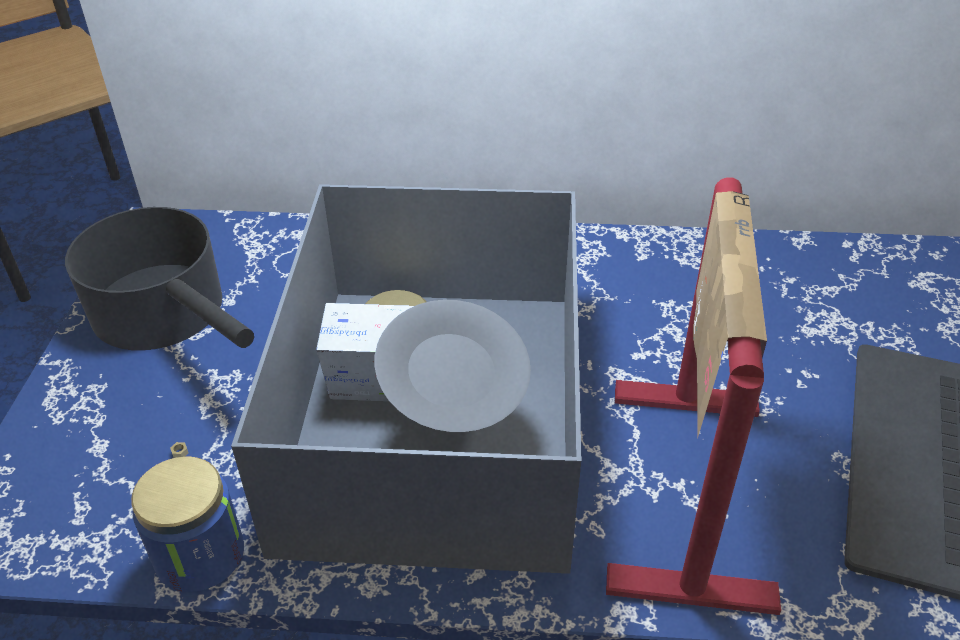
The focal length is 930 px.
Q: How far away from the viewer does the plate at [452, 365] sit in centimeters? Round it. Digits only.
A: 97
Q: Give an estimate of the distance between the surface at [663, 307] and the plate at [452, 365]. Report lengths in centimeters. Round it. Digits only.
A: 35
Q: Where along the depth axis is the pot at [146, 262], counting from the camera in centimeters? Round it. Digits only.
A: 125
